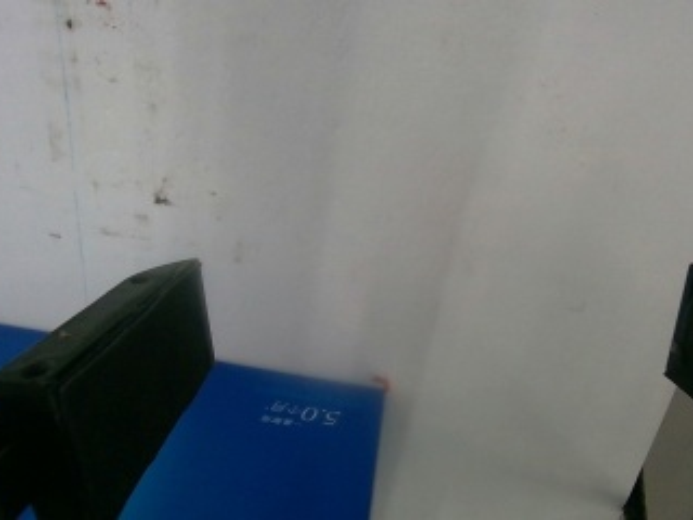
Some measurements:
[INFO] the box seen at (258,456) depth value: 7.6 in
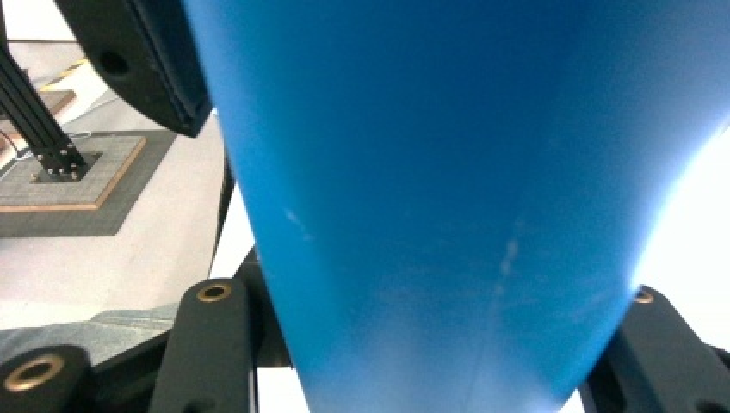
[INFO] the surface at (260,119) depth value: 1.6 in
